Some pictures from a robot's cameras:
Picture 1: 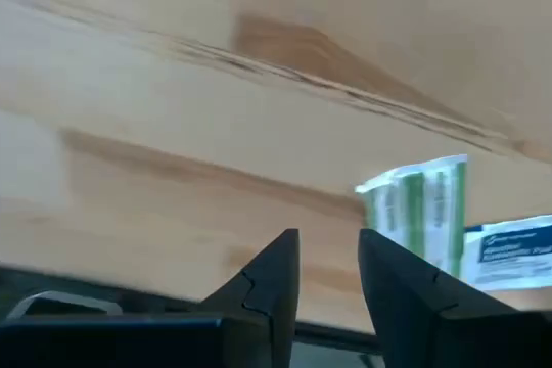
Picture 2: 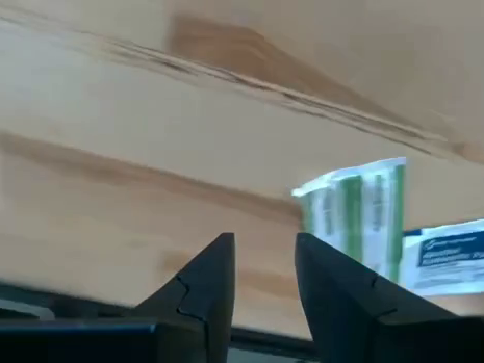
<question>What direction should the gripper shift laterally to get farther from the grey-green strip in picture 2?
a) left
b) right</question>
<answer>a) left</answer>
